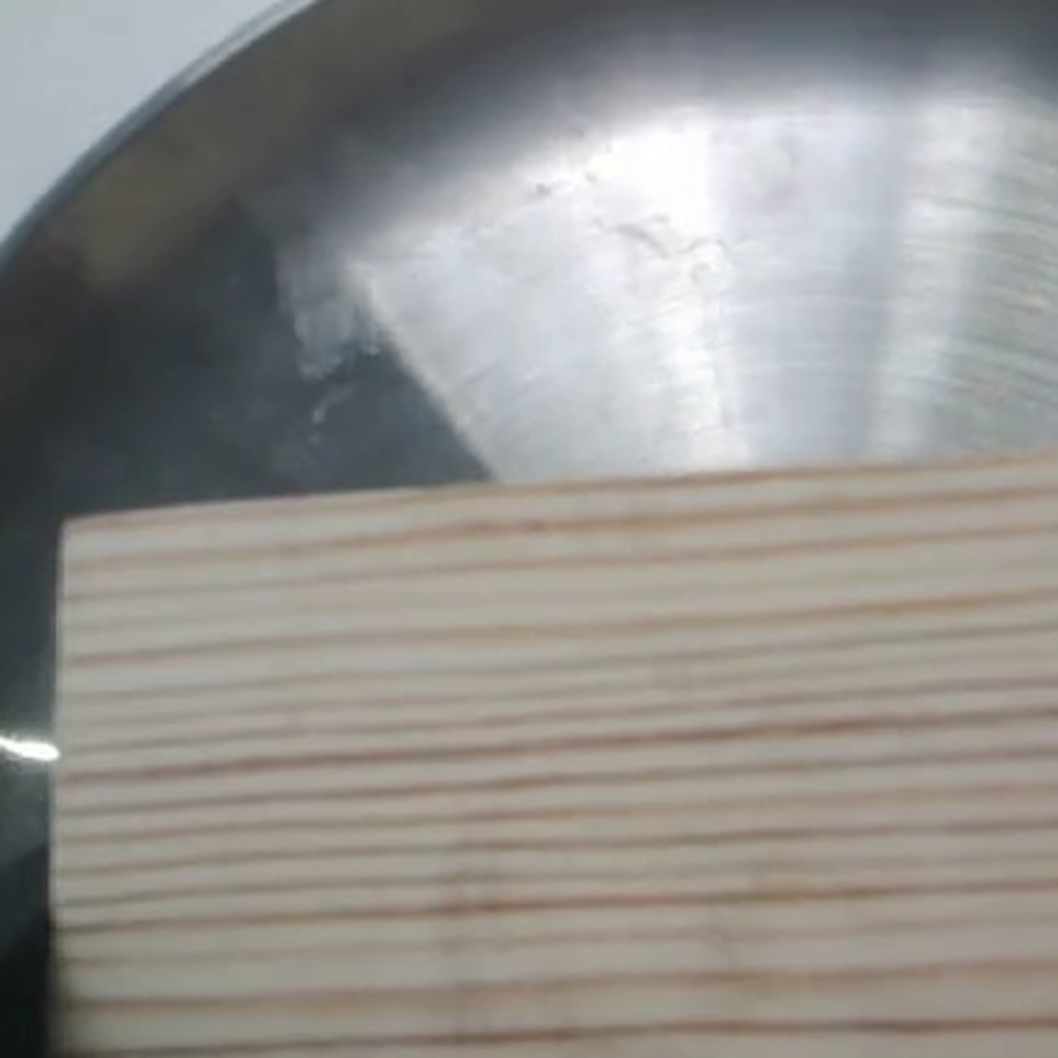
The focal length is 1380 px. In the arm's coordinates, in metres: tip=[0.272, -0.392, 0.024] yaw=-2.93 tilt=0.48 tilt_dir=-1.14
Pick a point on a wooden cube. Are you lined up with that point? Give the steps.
Wooden cube: pixel (674, 899)
Where the gripper would land: (687, 948)
Gap right in the picture ≈ 0.004 m
Gap up in the picture ≈ 0.008 m
Picture right, in the arm's axes = (cos(yaw), sin(yaw)) = (cos(-2.93), sin(-2.93)) = (-0.978, -0.210)
Picture up, in the arm's axes = (-sin(yaw), cos(yaw)) = (0.210, -0.978)
Move = gap right · picture right + gap up · picture up = 0.004 · (-0.978, -0.210) + 0.008 · (0.210, -0.978) = (-0.002, -0.009) m
Target = tip + move = (0.272, -0.392) + (-0.002, -0.009) = (0.270, -0.401) m
Distance to move = √((-0.002)² + (-0.009)²) = 0.009 m
Lined up (within 0.02 m)? 0.009 < 0.02, so yes
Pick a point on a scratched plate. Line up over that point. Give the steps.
Scratched plate: pixel (899, 251)
Where the gripper would land: (687, 948)
Gap right in the picture ≈ 0.022 m
Gap up in the picture ≈ 0.079 m
Picture right, in the arm's axes = (cos(yaw), sin(yaw)) = (cos(-2.93), sin(-2.93)) = (-0.978, -0.210)
Picture up, in the arm's axes = (-sin(yaw), cos(yaw)) = (0.210, -0.978)
Move = gap right · picture right + gap up · picture up = 0.022 · (-0.978, -0.210) + 0.079 · (0.210, -0.978) = (-0.005, -0.082) m
Target = tip + move = (0.272, -0.392) + (-0.005, -0.082) = (0.267, -0.474) m
Distance to move = √((-0.005)² + (-0.082)²) = 0.082 m
Already lined up (within 0.02 m)? 0.082 ≥ 0.02, so no
